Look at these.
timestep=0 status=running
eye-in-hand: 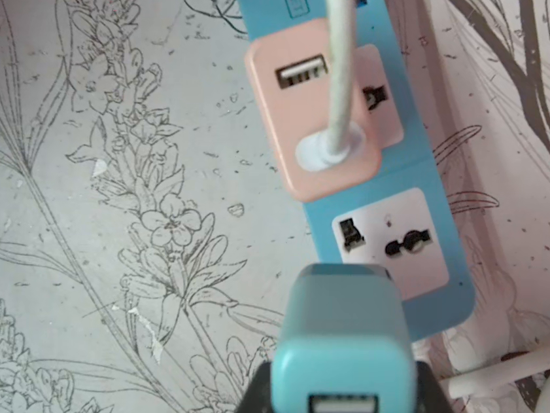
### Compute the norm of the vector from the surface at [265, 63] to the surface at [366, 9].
6.0 centimeters.

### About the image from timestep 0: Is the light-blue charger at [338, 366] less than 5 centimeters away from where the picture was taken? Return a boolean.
False

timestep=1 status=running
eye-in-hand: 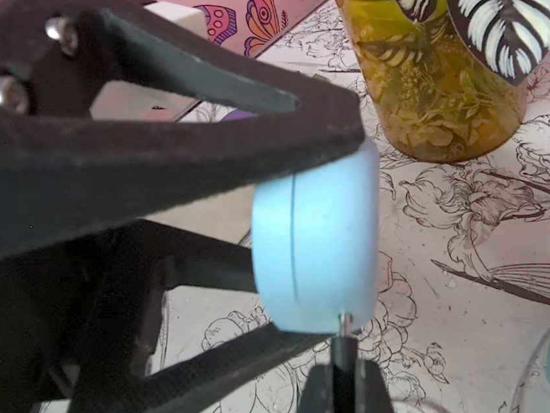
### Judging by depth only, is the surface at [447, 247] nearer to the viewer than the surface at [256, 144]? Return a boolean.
False

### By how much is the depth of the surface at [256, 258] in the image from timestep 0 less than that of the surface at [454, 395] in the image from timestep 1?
9.1 centimeters.

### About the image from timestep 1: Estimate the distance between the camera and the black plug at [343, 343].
9.7 centimeters.

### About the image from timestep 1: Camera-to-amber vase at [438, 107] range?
35.1 centimeters.

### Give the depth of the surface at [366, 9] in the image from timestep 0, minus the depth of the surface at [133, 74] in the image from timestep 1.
3.7 centimeters.

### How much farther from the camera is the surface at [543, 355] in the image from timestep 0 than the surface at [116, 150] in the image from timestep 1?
10.2 centimeters.

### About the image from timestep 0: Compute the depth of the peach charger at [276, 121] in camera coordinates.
10.7 centimeters.

